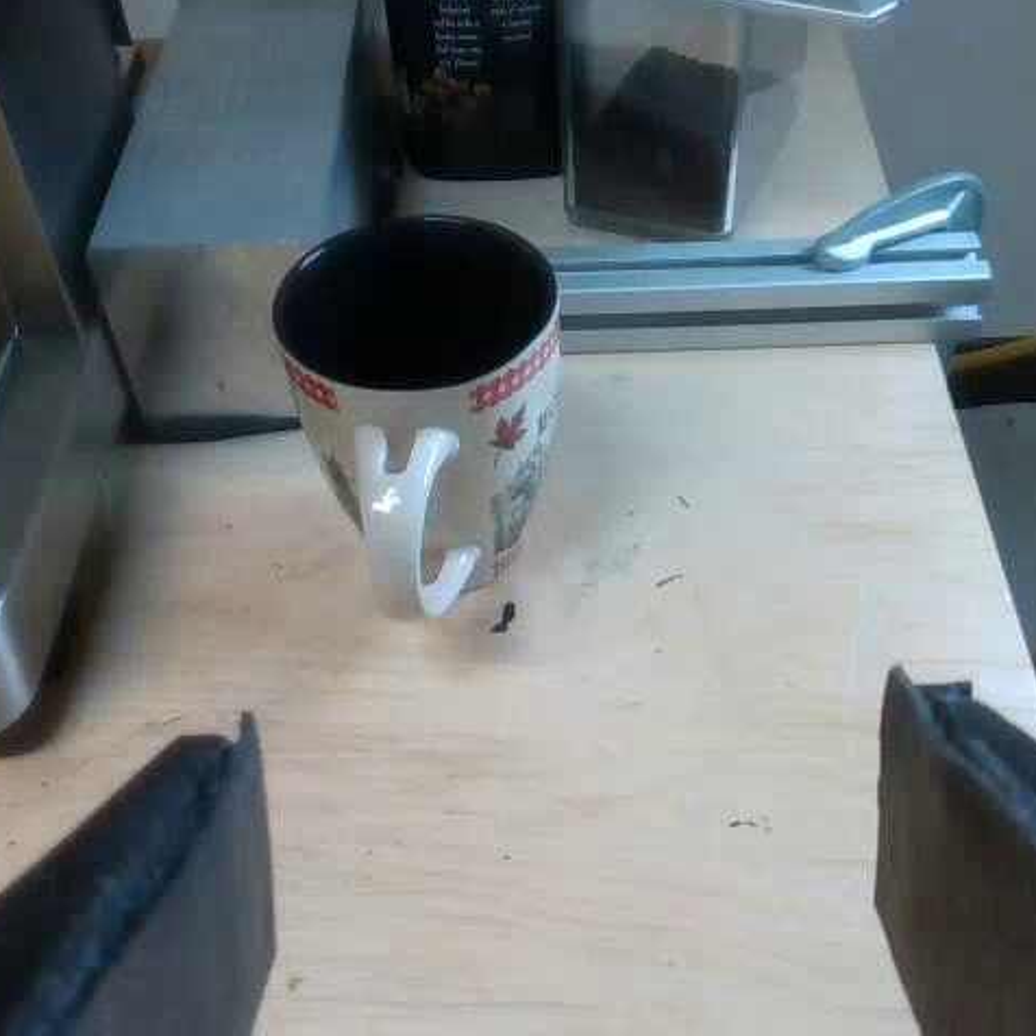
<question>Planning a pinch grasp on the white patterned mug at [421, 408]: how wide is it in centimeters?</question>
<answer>7.5 centimeters</answer>
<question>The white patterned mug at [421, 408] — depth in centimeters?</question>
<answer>35.6 centimeters</answer>
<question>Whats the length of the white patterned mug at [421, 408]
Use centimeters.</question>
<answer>11.5 centimeters</answer>
